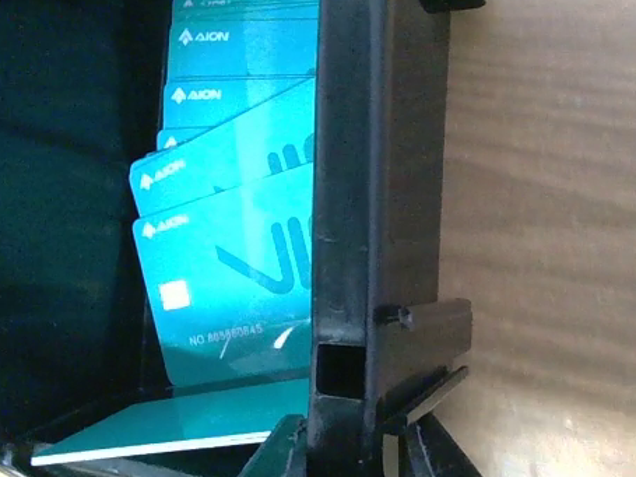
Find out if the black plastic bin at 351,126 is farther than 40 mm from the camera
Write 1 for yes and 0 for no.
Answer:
1
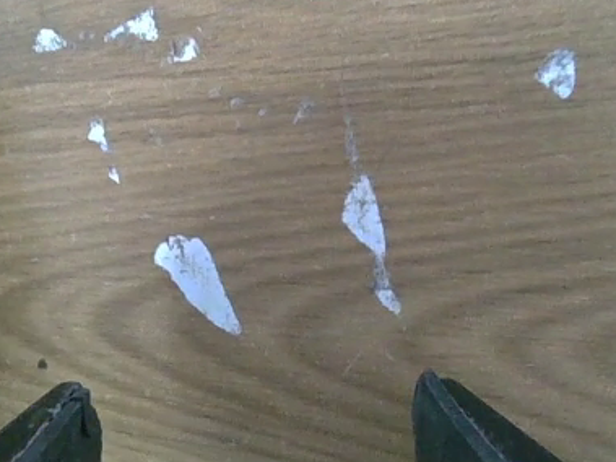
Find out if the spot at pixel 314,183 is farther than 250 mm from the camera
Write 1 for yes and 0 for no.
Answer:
0
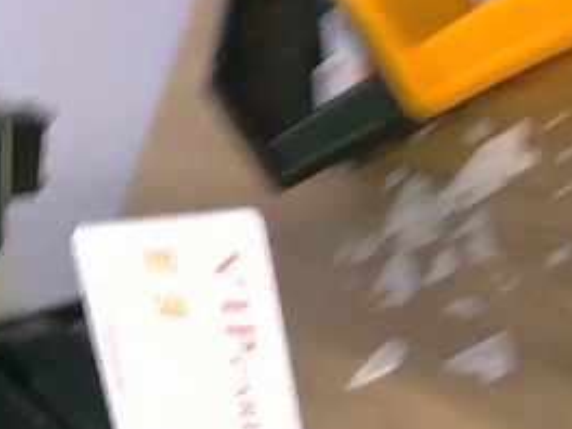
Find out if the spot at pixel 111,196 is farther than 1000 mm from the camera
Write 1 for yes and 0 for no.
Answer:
0
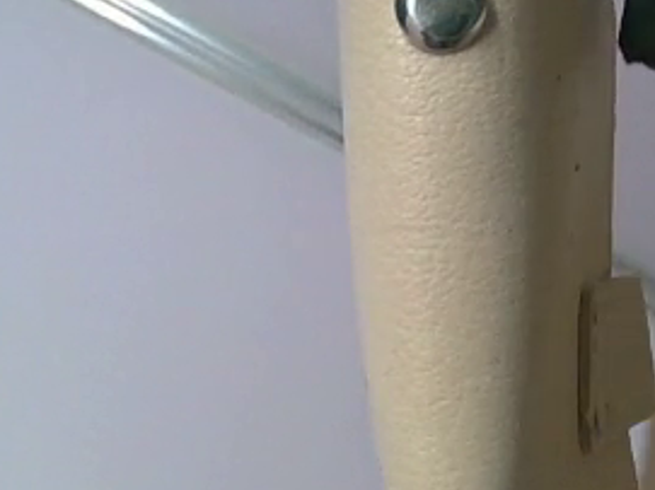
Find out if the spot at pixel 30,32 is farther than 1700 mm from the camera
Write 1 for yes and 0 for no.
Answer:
0
